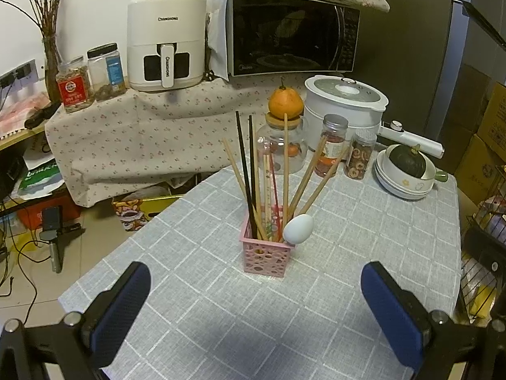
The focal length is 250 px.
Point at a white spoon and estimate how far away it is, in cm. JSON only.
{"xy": [298, 229], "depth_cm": 30.0}
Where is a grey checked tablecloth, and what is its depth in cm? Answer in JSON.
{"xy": [266, 344], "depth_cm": 31.5}
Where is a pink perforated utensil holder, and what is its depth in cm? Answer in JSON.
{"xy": [266, 256], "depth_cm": 36.7}
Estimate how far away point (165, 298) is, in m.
0.36
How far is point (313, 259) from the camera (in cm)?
42.9
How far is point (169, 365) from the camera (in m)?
0.28
